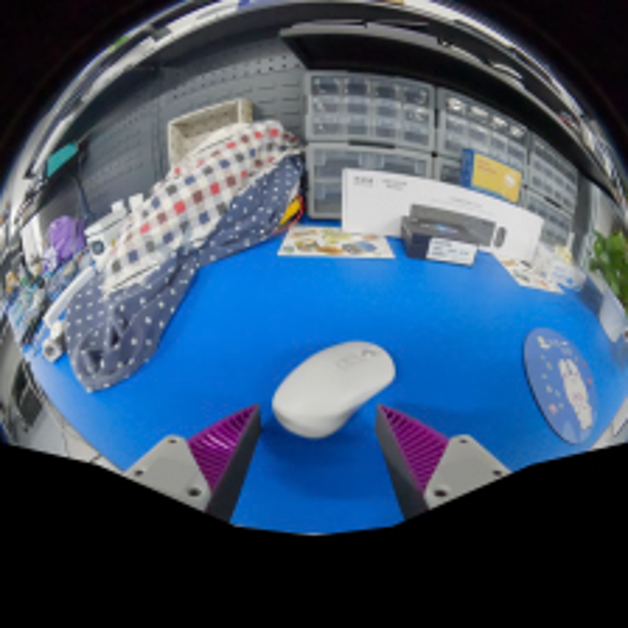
Input: Teleop here, how wide is the computer mouse @ x=326, y=388 so I can set the jaws (centimetres)? Return JSON.
Output: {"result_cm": 6.0}
Input: So how far away from us is the computer mouse @ x=326, y=388 in this picture (centimetres)? Return JSON.
Output: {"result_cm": 19.0}
Input: Estimate the camera's range to the yellow label @ x=492, y=175. (Unit: centimetres) Return JSON.
Output: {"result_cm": 34.7}
